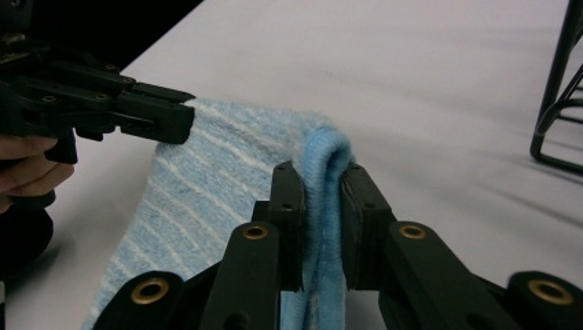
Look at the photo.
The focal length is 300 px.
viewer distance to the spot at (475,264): 13.4 centimetres
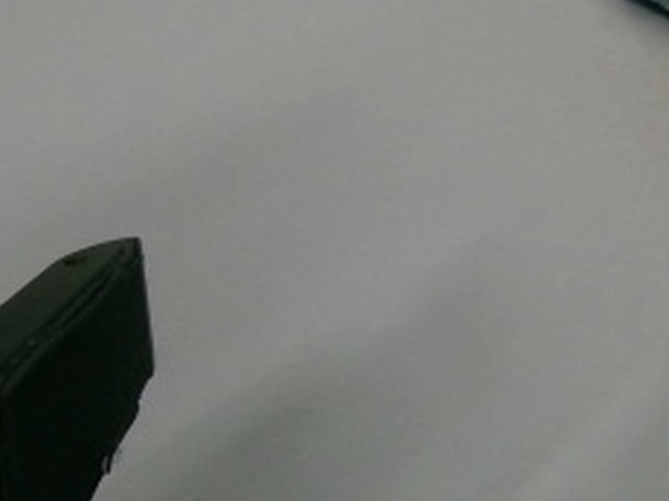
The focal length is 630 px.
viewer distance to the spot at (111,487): 12.9 centimetres
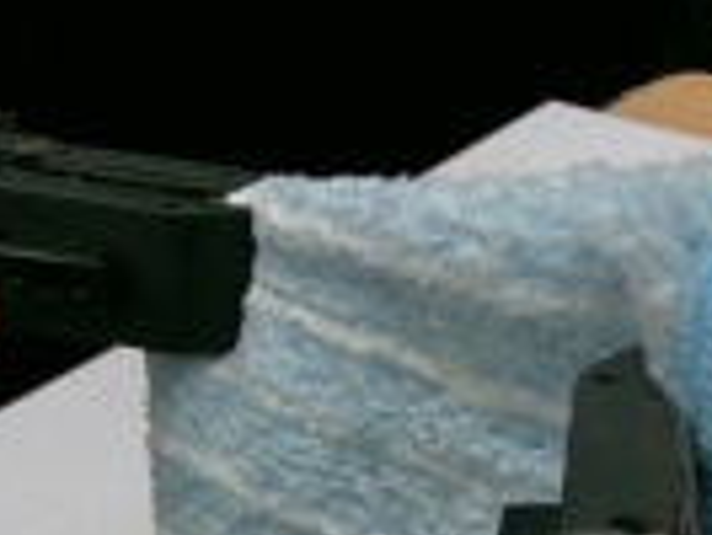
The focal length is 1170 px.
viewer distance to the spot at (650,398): 9.7 centimetres
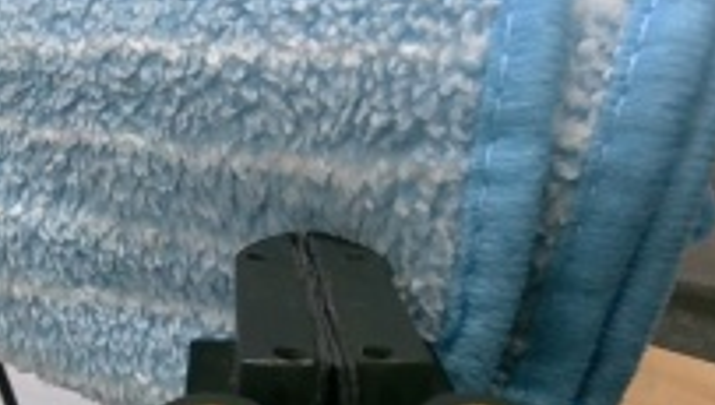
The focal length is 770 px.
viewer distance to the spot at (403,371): 7.6 centimetres
